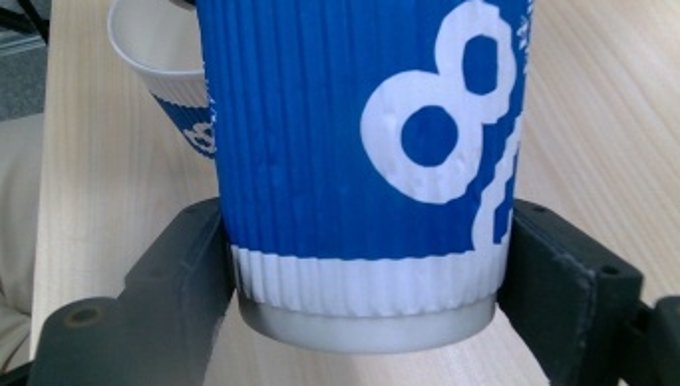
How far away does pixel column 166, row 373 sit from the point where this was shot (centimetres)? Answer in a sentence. The camera is separated from pixel column 166, row 373 by 6.6 cm.
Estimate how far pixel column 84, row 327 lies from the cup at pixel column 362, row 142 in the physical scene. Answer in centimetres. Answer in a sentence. The direct distance between the cup at pixel column 362, row 142 and pixel column 84, row 327 works out to 4.8 cm.
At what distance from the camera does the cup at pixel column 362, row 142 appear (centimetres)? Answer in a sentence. The estimated depth of the cup at pixel column 362, row 142 from the camera is 6.5 cm.
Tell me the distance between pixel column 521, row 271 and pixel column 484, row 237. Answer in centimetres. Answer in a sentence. Going straight from pixel column 521, row 271 to pixel column 484, row 237 covers 1.7 cm.
